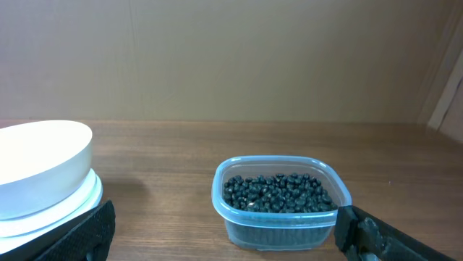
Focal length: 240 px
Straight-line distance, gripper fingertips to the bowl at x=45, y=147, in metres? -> 0.403 m
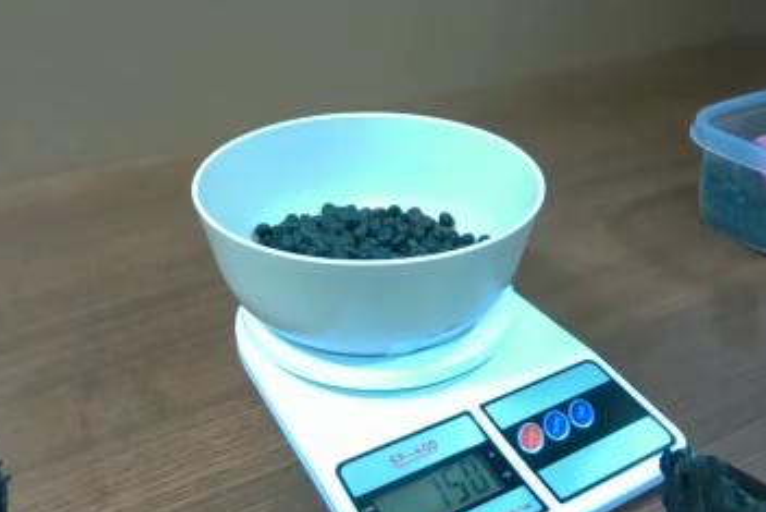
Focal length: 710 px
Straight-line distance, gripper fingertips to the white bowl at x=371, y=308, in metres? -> 0.190 m
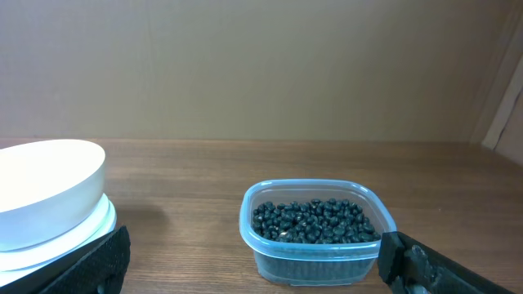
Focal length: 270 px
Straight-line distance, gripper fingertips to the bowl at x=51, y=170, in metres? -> 0.405 m
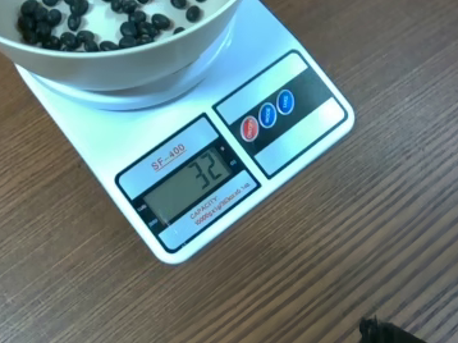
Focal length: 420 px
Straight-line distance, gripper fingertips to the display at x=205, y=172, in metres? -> 0.157 m
